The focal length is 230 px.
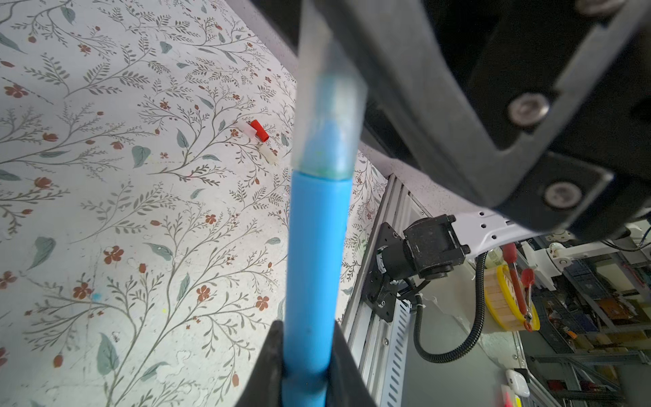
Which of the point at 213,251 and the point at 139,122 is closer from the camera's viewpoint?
the point at 213,251

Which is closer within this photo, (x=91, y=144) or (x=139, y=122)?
(x=91, y=144)

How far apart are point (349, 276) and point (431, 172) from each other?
366mm

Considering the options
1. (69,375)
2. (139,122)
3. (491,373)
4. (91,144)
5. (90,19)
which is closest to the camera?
(69,375)

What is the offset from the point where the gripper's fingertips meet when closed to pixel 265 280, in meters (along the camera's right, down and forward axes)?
(-0.056, 0.051, 0.218)

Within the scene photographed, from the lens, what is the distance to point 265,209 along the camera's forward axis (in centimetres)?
36.5

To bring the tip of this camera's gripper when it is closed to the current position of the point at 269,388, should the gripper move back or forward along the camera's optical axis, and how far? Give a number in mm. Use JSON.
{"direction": "back", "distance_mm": 34}

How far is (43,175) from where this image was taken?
9.01 inches

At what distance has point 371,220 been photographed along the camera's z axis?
20.27 inches

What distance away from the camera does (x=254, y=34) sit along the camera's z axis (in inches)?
23.37

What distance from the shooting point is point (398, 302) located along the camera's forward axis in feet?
1.454

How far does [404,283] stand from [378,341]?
0.125m

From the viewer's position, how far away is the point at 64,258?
211mm

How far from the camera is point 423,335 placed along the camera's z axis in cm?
44.1

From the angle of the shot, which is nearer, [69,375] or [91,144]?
[69,375]

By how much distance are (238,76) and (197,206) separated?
30.8 centimetres

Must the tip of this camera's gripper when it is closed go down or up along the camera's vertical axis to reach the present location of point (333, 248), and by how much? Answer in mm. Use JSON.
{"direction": "up", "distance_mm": 39}

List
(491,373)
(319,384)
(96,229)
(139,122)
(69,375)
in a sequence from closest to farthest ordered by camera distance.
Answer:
1. (319,384)
2. (69,375)
3. (96,229)
4. (139,122)
5. (491,373)

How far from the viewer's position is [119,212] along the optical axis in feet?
0.827

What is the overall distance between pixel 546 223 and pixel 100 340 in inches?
11.96

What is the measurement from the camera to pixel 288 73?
1.974 ft

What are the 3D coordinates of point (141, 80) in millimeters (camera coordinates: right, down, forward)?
(-247, -169, 343)

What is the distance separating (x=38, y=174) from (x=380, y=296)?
0.473 m

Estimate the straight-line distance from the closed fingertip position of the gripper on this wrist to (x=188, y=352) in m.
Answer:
0.204

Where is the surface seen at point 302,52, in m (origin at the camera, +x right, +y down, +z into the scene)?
(-0.001, -0.027, 0.045)

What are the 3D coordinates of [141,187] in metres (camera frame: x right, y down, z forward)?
(-0.199, -0.015, 0.276)

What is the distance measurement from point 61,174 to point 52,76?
0.132 metres
